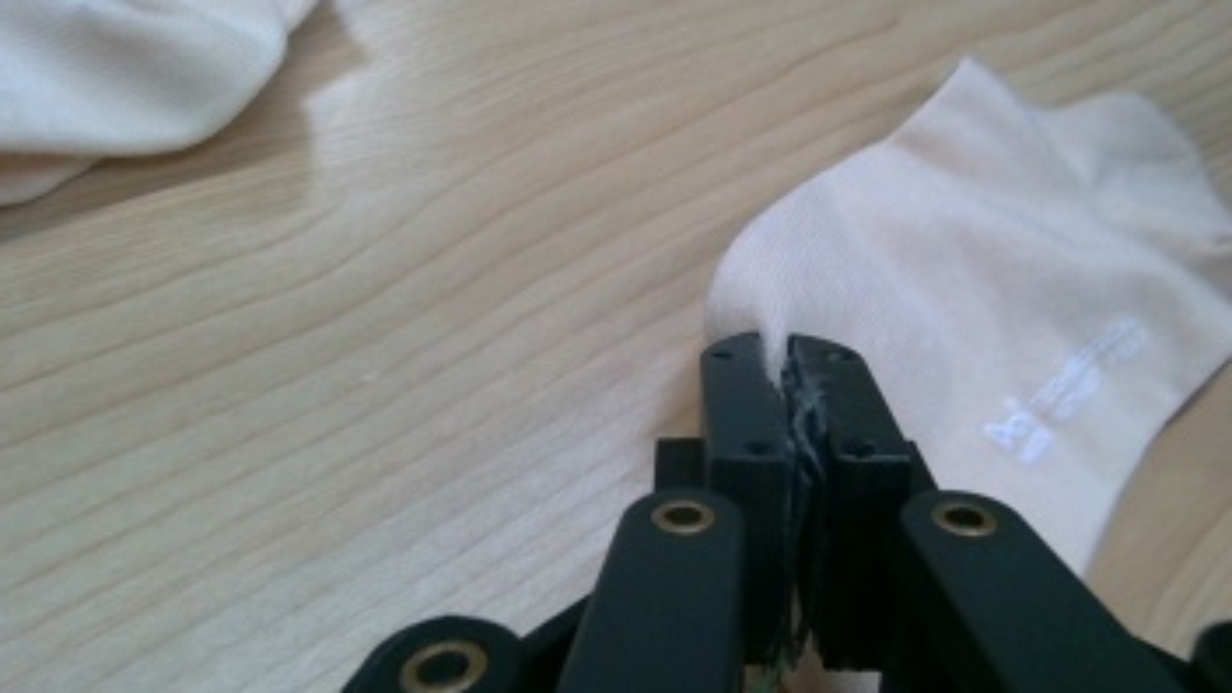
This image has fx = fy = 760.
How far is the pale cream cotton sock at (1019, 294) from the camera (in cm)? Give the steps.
Real size ≈ 8.4 cm
Edges: (855, 154), (1164, 418)
Size in the image = √((1164 − 855)² + (418 − 154)²) = 406 px
Distance = focal length × real size / size in the image = 760 × 8.4 / 406 = 15.7 cm
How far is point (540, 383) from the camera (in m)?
0.127
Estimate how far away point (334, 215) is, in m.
0.134
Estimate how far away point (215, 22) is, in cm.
13.2
